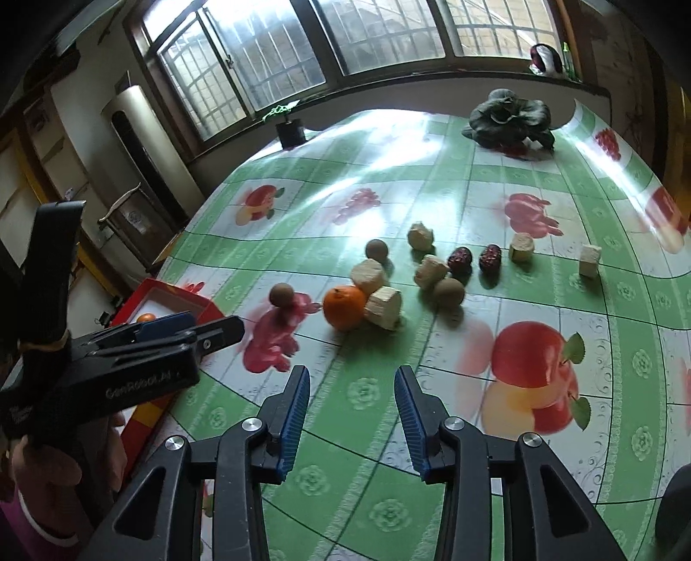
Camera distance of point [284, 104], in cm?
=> approx. 124.9 cm
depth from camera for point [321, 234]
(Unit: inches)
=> approx. 12.4 in
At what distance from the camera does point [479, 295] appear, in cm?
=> approx. 18.9 cm
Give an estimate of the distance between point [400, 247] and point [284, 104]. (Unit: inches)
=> approx. 63.2 in
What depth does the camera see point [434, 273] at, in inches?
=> approx. 7.5 in
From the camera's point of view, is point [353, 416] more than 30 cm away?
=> no
